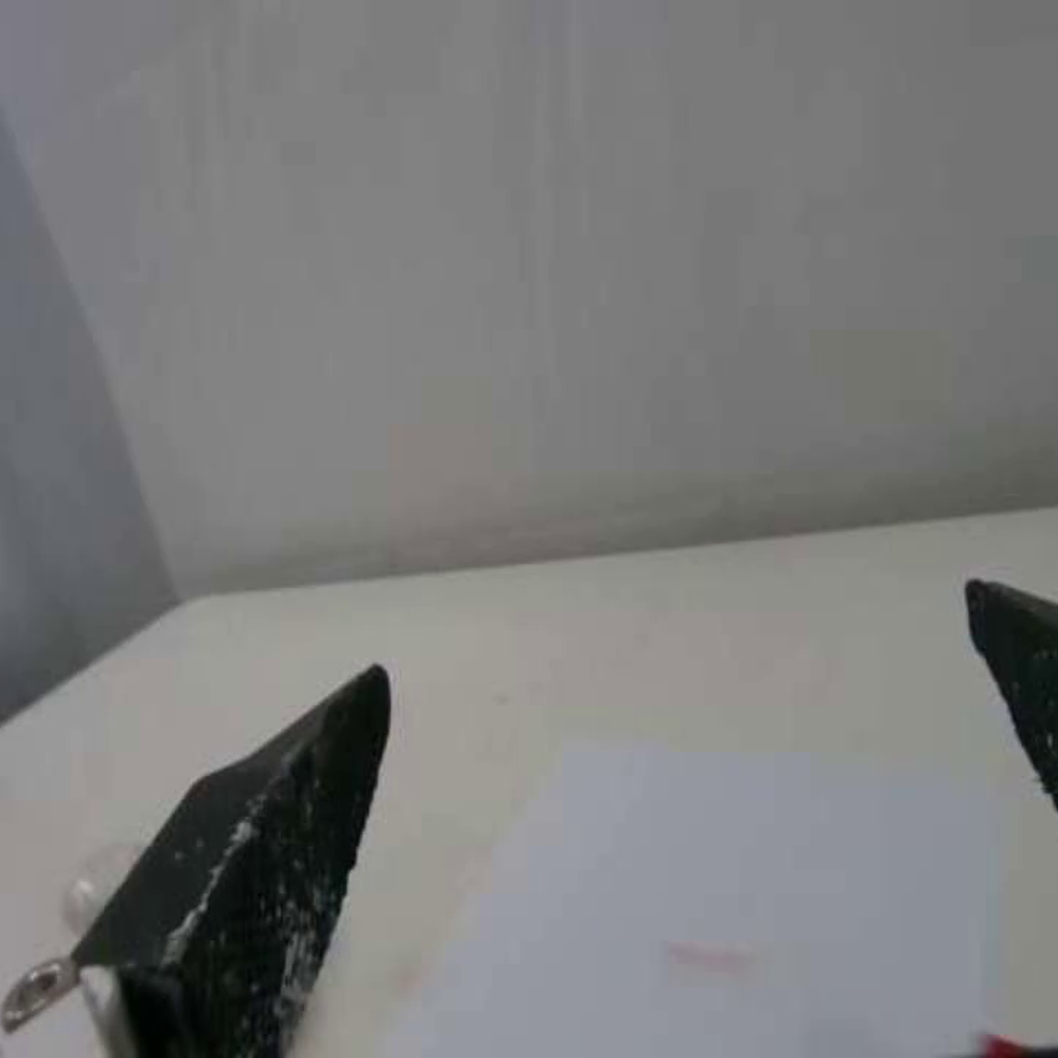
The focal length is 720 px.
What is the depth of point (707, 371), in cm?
53.4
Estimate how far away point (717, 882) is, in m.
0.30
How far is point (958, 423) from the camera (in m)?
0.48
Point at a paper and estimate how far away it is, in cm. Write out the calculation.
Pixel: (685, 905)
Edges: (473, 902), (998, 902)
Apparent size = 998 - 473 = 525 px
Real size: about 21.2 cm
Distance = focal length * real size / apparent size = 720 * 21.2 / 525 = 29.1 cm
